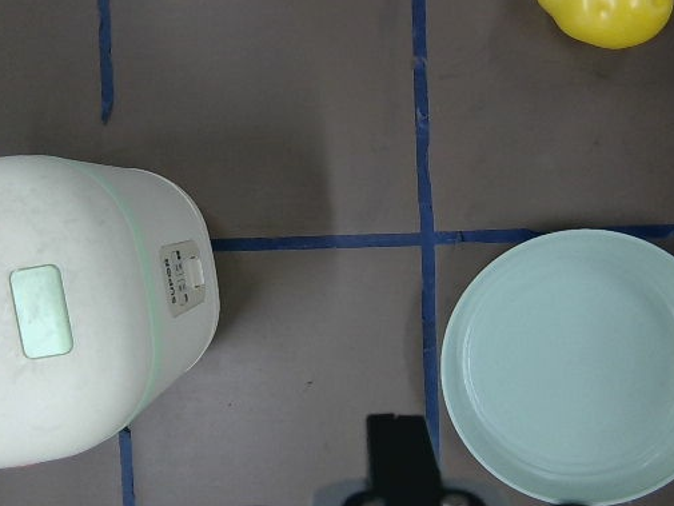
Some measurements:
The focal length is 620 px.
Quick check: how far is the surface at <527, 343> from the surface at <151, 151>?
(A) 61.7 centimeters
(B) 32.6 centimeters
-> B
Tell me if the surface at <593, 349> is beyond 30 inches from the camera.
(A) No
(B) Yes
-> A
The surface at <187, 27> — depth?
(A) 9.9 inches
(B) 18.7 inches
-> B
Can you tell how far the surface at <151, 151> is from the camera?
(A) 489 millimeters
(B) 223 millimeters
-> A
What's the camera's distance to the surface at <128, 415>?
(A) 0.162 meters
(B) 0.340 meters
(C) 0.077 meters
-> B
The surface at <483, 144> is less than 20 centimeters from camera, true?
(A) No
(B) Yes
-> A
